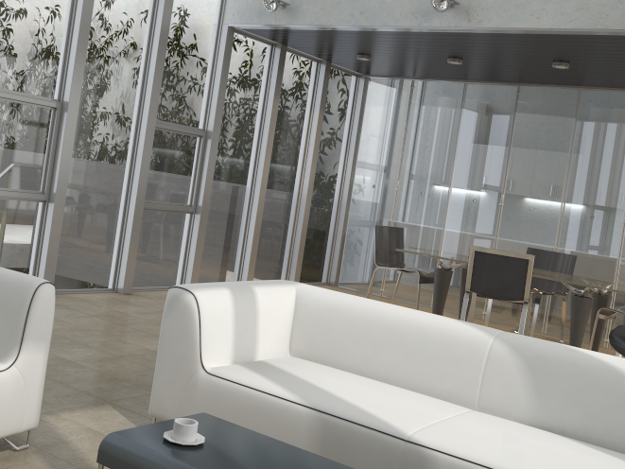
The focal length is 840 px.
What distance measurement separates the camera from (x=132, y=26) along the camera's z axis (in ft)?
24.1

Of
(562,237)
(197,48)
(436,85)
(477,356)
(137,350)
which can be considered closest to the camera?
(477,356)

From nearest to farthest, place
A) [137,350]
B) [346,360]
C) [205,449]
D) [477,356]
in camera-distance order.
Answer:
[205,449], [477,356], [346,360], [137,350]

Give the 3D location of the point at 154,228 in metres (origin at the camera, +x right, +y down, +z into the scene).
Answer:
(-1.52, -0.06, 8.01)

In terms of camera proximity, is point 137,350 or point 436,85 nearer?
point 137,350

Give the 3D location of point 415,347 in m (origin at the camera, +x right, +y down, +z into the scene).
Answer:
(0.47, 0.52, 3.92)

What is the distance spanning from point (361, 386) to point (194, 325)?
2.60 ft

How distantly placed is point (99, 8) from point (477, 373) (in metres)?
4.85

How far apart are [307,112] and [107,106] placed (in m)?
3.10

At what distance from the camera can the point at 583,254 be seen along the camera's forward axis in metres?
9.01

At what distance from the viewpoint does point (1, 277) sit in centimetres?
341

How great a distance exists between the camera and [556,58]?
299 inches

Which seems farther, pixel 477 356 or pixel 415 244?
pixel 415 244

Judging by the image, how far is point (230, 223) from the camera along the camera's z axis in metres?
8.94

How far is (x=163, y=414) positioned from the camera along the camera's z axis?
3.82 meters

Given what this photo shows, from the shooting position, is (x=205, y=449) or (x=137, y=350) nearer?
(x=205, y=449)

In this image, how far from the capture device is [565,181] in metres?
9.16

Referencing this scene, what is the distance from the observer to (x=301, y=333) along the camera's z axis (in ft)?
14.0

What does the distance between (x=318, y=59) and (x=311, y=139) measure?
0.94 metres

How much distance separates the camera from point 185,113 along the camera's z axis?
8.10 metres

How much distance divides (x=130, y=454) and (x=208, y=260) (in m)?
6.24

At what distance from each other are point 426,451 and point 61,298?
15.1 feet

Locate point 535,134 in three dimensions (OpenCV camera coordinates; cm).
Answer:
(247, -111, 932)
